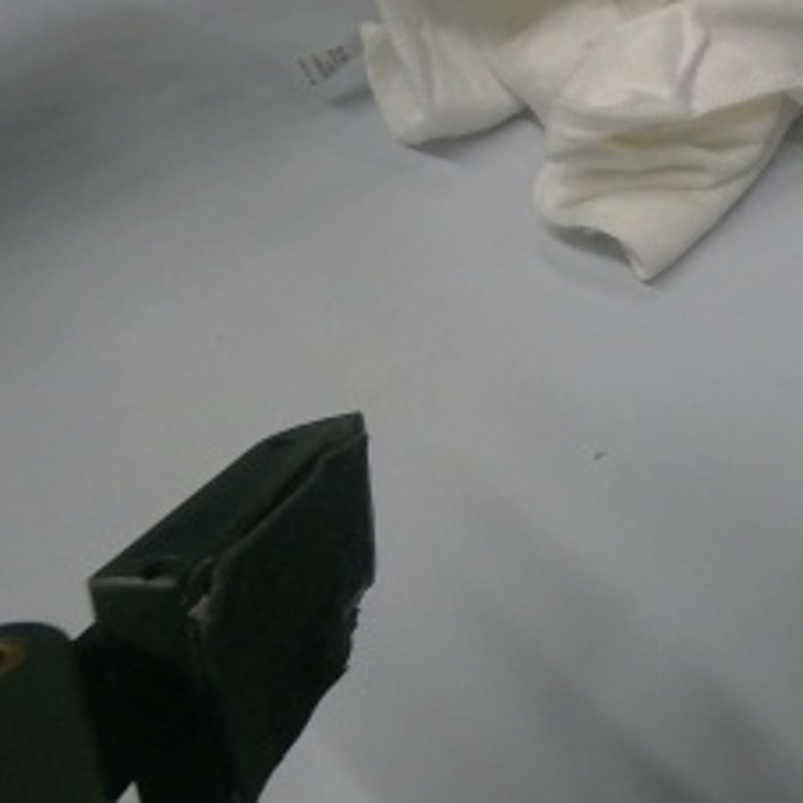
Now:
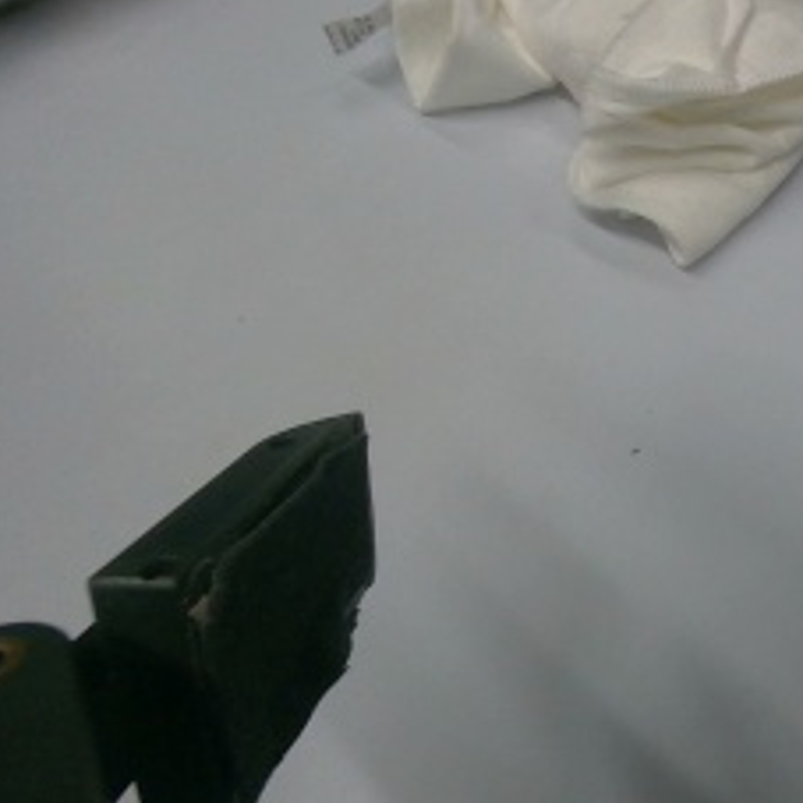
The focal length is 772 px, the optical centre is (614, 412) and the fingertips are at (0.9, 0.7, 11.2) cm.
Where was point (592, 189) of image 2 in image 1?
[557, 208]
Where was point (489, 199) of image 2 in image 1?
[460, 220]
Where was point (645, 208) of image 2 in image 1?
[609, 225]
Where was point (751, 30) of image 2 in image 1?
[706, 58]
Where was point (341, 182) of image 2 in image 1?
[317, 205]
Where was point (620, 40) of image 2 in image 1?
[582, 69]
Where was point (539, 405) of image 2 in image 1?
[511, 414]
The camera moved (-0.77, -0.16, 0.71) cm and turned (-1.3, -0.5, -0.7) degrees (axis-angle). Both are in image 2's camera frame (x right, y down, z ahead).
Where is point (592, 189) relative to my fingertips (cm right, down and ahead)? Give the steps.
Same point in image 1: (557, 208)
Lens distortion: small
With the camera's turn undone = (557, 208) rotated by (1.3, 0.5, 0.7) degrees = (566, 189)
Parallax in x = 566 - 592 = -26 px
Pixels from centre = 566 - 614 = -48 px
Depth = (focal length · move right - pixels from centre · move ahead) / parallax = (772 · (-0.77) - (-48) · 0.71) / (-26) = (-594.44 - (-34.08)) / (-26) = -560.36 / (-26) = 21.6 cm
Right of the camera = (x - centre x) · depth / focal length = (592 - 614) · 21.6 / 772 = -0.6 cm
Down from the camera = (y - centre y) · depth / focal length = (189 - 412) · 21.6 / 772 = -6.2 cm
From the fingertips = (right, down, depth) - fingertips = (-0.6, -6.2, 21.6) - (0.9, 0.7, 11.2) = (-1.5, -6.9, 10.4) cm
Would the fingertips close on that exact spot? no
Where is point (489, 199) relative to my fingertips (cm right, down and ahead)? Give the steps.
Same point in image 1: (460, 220)
Lens distortion: small, but the shift is too small to rely on once the turn is undone
Estimated depth ≈ 23.8 cm
Right of the camera = (x - centre x) · depth / focal length = (489 - 614) · 23.8 / 772 = -3.9 cm
Down from the camera = (y - centre y) · depth / focal length = (199 - 412) · 23.8 / 772 = -6.6 cm
From the fingertips = (right, down, depth) - fingertips = (-3.9, -6.6, 23.8) - (0.9, 0.7, 11.2) = (-4.8, -7.3, 12.6) cm
Would the fingertips close on that exact spot? no
